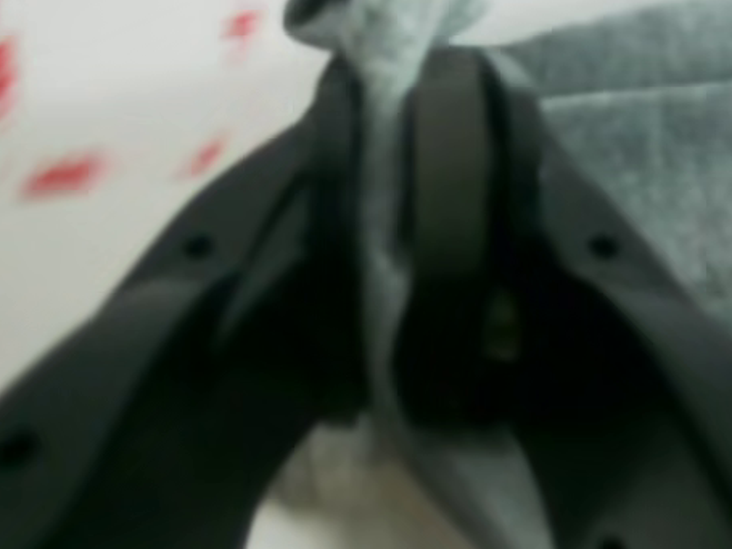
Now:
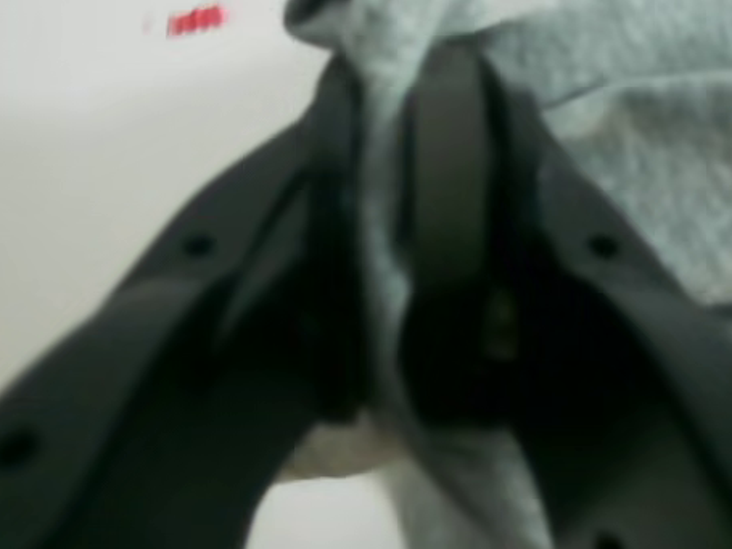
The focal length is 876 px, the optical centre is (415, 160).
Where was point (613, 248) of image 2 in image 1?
on the gripper
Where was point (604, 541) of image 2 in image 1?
on the gripper
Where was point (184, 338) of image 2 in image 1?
on the gripper
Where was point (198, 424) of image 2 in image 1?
on the gripper
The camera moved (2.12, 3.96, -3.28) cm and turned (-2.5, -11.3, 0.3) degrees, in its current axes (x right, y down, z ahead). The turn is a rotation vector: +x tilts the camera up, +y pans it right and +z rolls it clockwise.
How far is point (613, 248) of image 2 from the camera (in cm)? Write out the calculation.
Same point in image 1: it moves with the camera, so can't triangulate
Estimated depth ≈ 8.9 cm
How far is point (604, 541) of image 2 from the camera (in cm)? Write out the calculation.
Same point in image 1: it moves with the camera, so can't triangulate
Estimated depth ≈ 8.4 cm
